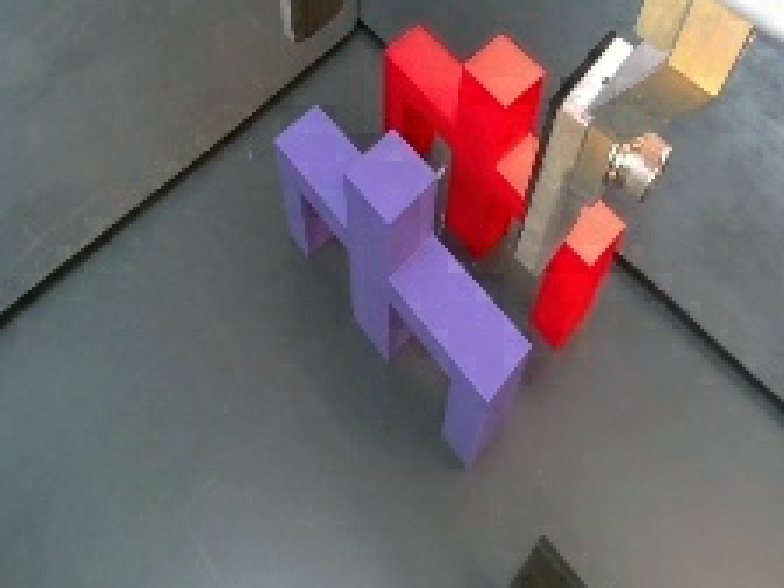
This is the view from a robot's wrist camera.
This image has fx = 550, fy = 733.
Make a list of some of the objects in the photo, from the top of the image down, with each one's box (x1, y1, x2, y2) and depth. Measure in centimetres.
red plastic block: [385, 24, 546, 256]; 27.9 cm
purple plastic block: [276, 108, 532, 466]; 23.7 cm
red plastic block: [532, 200, 626, 350]; 27.7 cm

